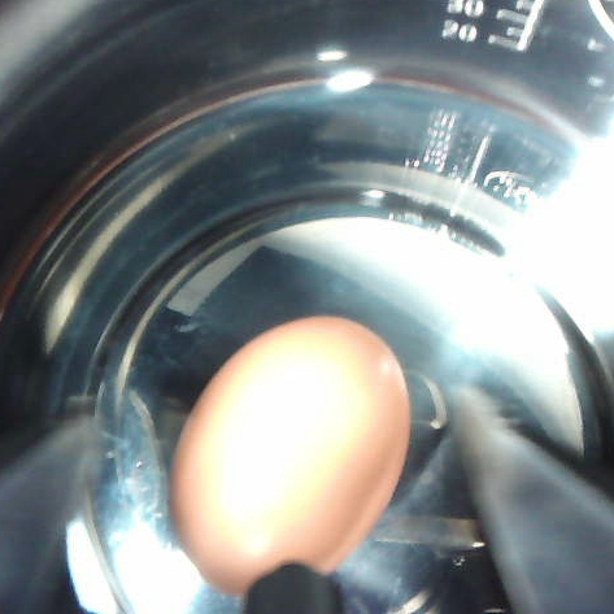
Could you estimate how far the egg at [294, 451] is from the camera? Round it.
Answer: Roughly 4 in.
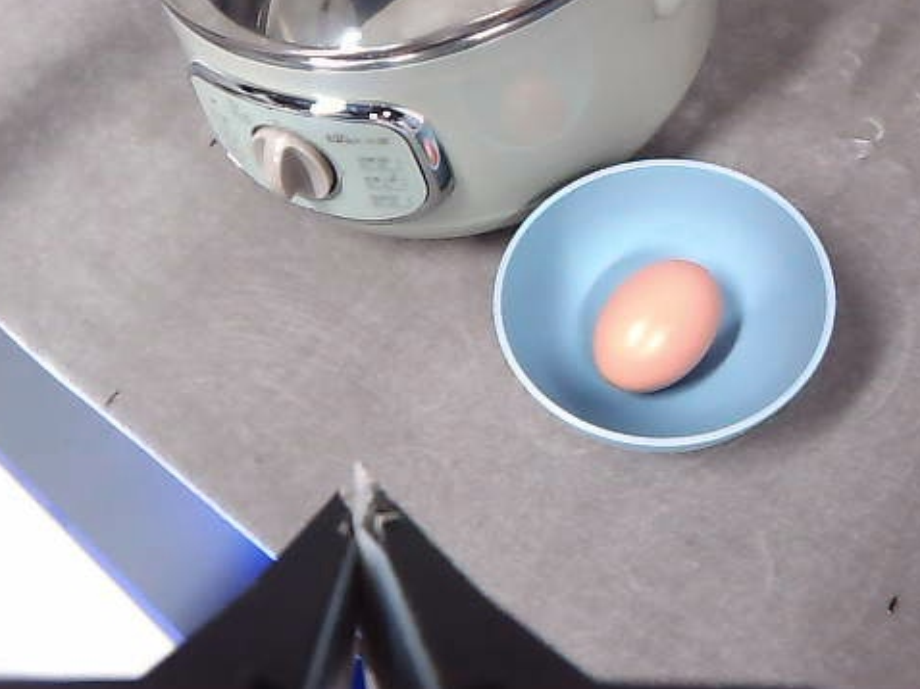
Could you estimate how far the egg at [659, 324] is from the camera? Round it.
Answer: Roughly 13 in.
